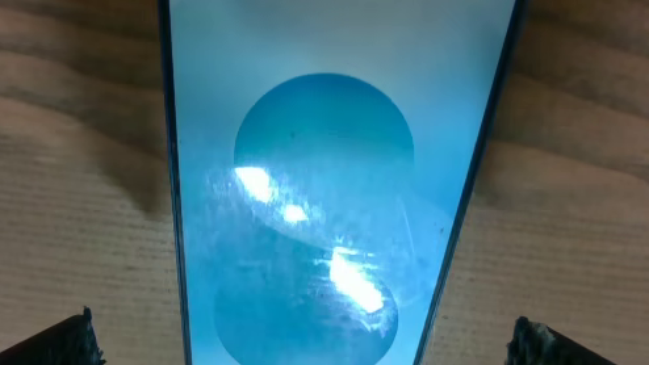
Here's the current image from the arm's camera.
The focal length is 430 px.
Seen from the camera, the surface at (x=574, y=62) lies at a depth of 10.5 centimetres.
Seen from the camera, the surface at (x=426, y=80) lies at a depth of 9.6 centimetres.
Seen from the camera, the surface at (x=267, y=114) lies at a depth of 9.8 centimetres.
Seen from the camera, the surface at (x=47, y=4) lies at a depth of 9.3 centimetres.
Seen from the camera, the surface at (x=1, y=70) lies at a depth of 9.9 centimetres.
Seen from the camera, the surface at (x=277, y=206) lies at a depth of 10.9 centimetres.
